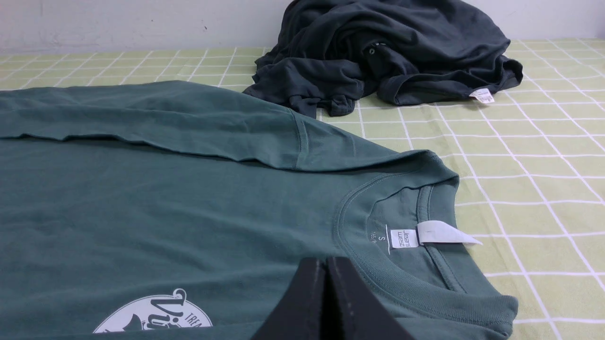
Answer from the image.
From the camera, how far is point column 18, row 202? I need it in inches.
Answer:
around 14.5 in
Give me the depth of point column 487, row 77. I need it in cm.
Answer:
around 55.2 cm
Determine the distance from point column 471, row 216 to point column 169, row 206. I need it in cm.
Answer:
around 25.3 cm
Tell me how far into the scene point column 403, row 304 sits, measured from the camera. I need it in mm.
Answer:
around 280 mm
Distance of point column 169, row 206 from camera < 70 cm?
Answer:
yep
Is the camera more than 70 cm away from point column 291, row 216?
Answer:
nope
